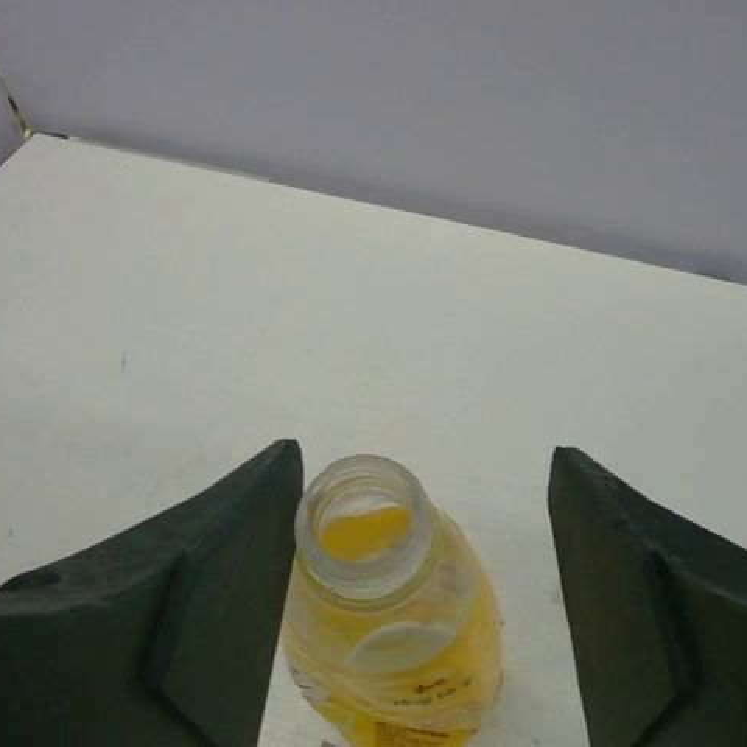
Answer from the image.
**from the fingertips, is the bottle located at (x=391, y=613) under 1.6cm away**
No.

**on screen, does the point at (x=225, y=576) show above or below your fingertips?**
Below.

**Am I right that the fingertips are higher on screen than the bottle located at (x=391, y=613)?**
Yes.

